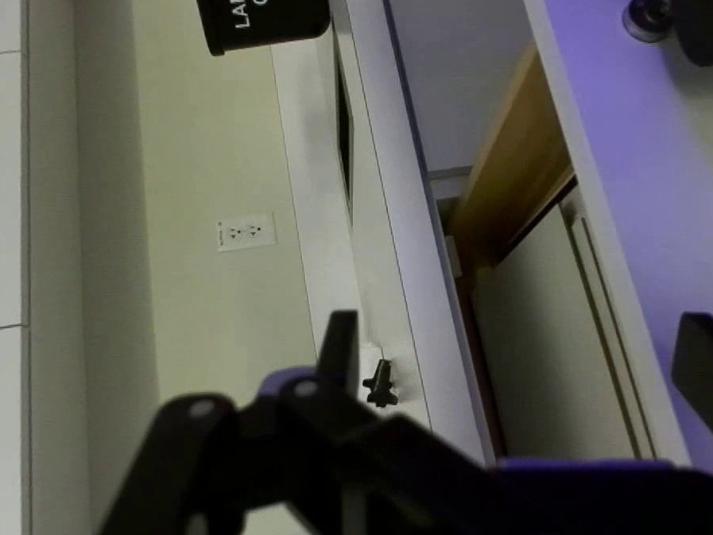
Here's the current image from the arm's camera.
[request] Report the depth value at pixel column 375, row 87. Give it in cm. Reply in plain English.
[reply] 58.9 centimeters.
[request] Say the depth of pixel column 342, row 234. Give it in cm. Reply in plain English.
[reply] 117.2 centimeters, roughly.
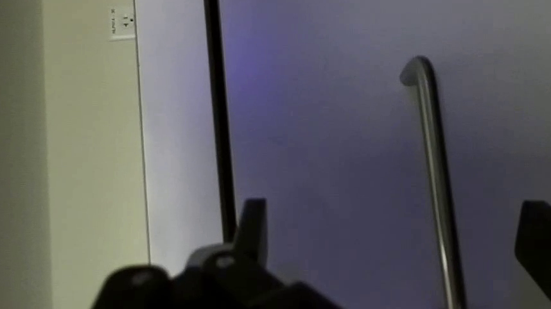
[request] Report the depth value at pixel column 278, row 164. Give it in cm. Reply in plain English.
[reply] 20.3 centimeters.
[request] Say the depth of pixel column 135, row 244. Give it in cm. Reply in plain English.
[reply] 84.7 centimeters, roughly.
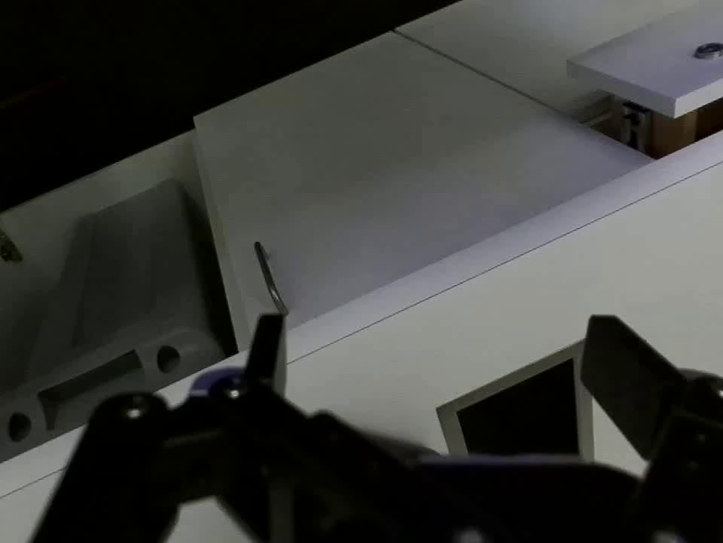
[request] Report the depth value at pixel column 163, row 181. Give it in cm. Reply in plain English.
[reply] 110.6 centimeters.
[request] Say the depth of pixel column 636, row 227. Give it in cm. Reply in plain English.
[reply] 51.4 centimeters, roughly.
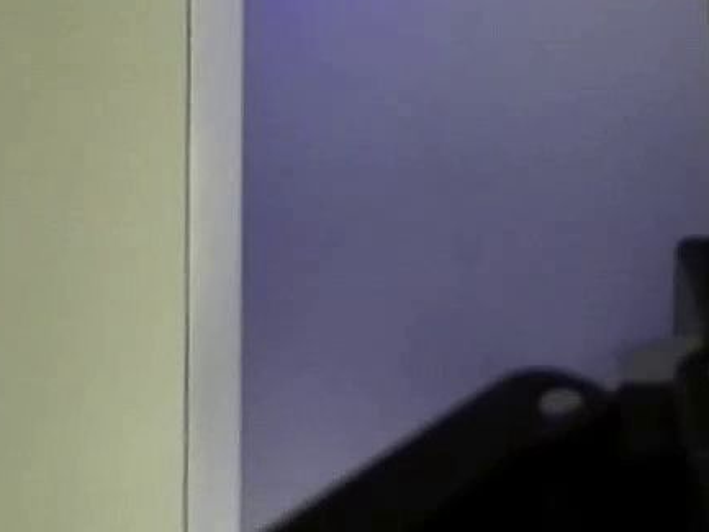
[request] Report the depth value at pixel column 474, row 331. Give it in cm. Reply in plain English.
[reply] 19.7 centimeters.
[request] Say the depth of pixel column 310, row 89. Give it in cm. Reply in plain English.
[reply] 20.5 centimeters, roughly.
